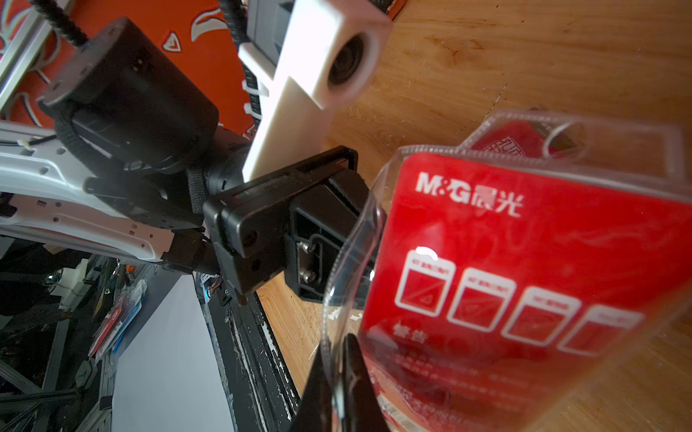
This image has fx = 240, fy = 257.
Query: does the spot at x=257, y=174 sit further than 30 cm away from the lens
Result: no
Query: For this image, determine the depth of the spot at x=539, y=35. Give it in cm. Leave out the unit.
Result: 35.2
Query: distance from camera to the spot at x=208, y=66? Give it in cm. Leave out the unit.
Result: 63.6
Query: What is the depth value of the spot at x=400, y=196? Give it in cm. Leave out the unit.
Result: 7.9
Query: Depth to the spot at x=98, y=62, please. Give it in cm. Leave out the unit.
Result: 11.1
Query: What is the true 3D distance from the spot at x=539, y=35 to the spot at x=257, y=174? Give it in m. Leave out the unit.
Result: 0.461
